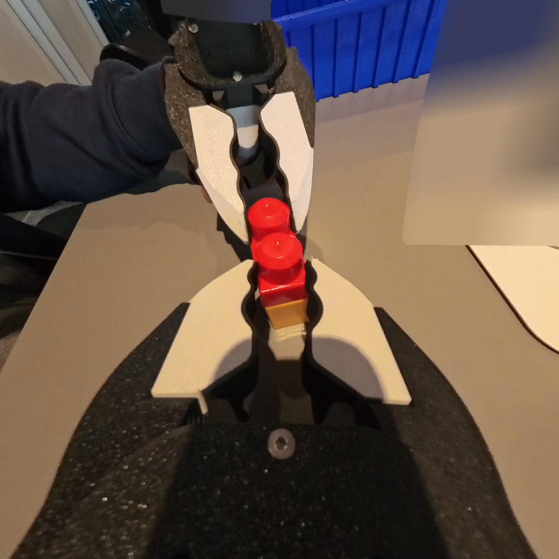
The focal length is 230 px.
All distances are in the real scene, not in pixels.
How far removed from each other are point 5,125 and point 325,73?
402 millimetres

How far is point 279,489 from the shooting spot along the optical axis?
0.143ft

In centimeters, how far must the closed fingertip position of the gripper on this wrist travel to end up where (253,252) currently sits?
2.2

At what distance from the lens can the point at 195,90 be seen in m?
0.153

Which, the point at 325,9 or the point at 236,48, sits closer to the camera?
the point at 236,48

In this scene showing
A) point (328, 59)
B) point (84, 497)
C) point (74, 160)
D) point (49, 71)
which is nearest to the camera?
point (84, 497)

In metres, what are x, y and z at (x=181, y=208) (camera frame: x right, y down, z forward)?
(-0.118, -0.086, 0.283)

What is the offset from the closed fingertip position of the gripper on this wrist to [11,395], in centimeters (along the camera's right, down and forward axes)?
(-21.4, 10.0, 4.2)

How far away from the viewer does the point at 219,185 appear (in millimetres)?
153

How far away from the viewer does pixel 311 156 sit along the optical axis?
15.9cm

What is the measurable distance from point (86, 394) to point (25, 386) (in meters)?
0.058

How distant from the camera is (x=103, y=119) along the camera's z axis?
0.244m

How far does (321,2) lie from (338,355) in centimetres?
68.3

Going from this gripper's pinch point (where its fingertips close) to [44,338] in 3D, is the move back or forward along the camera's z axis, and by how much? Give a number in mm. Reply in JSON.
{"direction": "forward", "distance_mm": 66}

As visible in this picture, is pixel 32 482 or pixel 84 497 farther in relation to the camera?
pixel 32 482

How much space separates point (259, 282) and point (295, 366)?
0.239 ft

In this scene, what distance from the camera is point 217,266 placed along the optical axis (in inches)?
8.93

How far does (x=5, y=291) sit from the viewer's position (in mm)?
235

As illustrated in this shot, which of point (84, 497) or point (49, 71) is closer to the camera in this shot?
point (84, 497)

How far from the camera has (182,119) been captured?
5.96 inches

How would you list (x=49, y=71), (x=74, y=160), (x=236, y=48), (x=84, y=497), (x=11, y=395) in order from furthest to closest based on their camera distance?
(x=49, y=71), (x=74, y=160), (x=11, y=395), (x=236, y=48), (x=84, y=497)

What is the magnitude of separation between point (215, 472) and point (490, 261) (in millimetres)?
233

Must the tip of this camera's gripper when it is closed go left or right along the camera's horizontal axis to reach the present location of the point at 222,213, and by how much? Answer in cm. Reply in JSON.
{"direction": "left", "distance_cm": 3.9}

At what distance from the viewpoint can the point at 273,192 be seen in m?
0.273

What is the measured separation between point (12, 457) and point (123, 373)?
194 millimetres

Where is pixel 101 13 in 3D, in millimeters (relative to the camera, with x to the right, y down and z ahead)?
(-2137, -3194, 2820)

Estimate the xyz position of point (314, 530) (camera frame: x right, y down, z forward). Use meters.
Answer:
(0.006, 0.042, 0.040)
